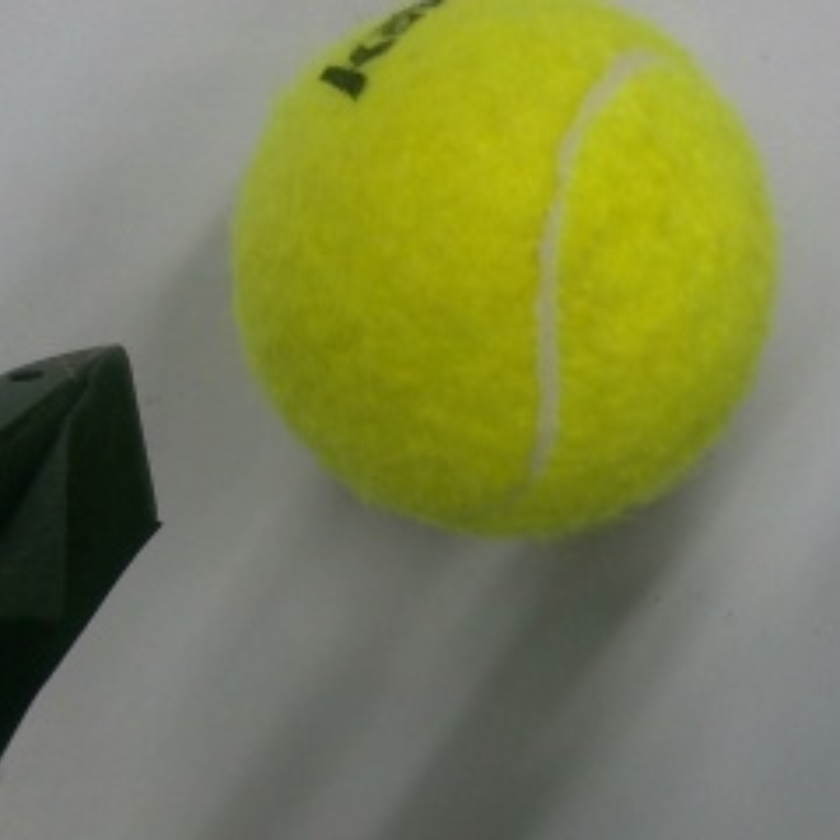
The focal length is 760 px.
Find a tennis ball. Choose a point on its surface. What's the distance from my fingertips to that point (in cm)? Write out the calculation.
Where the fingertips would meet: at (523, 387), depth ≈ 10.8 cm
Tennis ball: at (502, 232), depth ≈ 6.9 cm
Forward = object depth - fingertip depth = 6.9 - 10.8 = -3.9 cm
Right of the fingertips ≈ -0.4 cm
Down from the fingertips ≈ -1.2 cm
Total distance = √(forward² + right² + down²) = √((-3.9)² + (-0.4)² + (-1.2)²) = 4.1 cm
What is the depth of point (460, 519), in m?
0.09
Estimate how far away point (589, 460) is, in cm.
7.8
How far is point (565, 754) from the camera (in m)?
0.14
